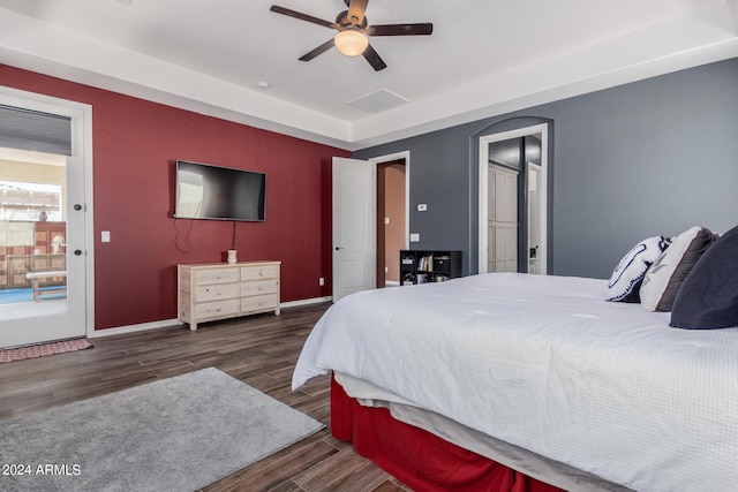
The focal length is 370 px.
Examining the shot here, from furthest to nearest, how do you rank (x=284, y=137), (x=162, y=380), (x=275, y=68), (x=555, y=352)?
(x=284, y=137) → (x=275, y=68) → (x=162, y=380) → (x=555, y=352)

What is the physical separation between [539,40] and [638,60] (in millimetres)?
859

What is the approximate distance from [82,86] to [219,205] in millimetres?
1768

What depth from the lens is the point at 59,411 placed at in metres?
2.15

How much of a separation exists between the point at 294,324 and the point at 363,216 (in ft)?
7.64

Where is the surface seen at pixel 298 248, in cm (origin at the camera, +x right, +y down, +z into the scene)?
(-109, 4, 570)

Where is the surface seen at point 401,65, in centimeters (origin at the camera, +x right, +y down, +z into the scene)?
(35, -195, 400)

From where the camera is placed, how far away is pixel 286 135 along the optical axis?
551cm

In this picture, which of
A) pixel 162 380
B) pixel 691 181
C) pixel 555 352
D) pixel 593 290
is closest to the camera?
pixel 555 352

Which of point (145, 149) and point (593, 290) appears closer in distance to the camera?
point (593, 290)

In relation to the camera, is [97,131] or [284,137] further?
[284,137]

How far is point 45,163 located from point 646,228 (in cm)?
581

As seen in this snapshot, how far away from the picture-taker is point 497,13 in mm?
3090

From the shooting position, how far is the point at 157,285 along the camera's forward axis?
430 centimetres

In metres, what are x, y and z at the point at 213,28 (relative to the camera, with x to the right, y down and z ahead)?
(-1.37, -1.92, 3.29)

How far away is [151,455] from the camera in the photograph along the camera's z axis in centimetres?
171

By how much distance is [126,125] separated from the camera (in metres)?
4.04

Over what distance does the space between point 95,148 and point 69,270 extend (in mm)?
1268

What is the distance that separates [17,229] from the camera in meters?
3.48

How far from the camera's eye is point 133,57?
3697 millimetres

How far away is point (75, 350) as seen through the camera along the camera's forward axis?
3336 mm

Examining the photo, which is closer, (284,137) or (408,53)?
(408,53)

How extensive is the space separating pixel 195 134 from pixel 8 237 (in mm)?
2106
